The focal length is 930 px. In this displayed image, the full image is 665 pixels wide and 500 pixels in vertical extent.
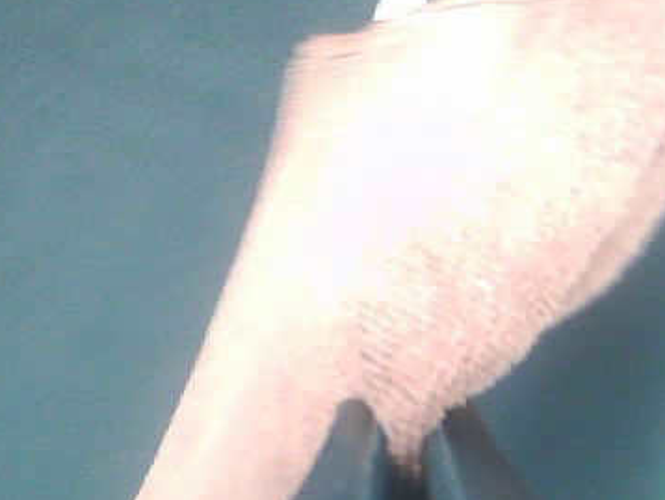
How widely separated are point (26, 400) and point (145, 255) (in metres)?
0.090

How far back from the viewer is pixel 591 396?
1.515 feet

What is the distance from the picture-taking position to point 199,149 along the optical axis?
0.487m

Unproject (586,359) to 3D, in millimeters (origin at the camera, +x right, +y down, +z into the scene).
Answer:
(129, 56, 467)

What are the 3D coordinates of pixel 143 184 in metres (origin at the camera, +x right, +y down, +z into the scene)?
(-0.098, -0.034, 0.490)

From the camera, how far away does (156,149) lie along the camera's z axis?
0.491 meters

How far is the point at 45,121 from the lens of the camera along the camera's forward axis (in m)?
0.502

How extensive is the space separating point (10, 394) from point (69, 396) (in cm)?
2.9

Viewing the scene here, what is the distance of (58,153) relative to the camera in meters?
0.497

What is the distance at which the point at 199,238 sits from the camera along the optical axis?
1.597ft

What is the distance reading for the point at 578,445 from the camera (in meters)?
0.457

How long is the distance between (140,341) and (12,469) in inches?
3.24

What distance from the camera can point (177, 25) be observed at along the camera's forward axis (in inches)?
19.80

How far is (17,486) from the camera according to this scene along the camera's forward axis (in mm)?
456

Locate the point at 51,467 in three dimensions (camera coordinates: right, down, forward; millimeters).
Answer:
(-133, 103, 457)
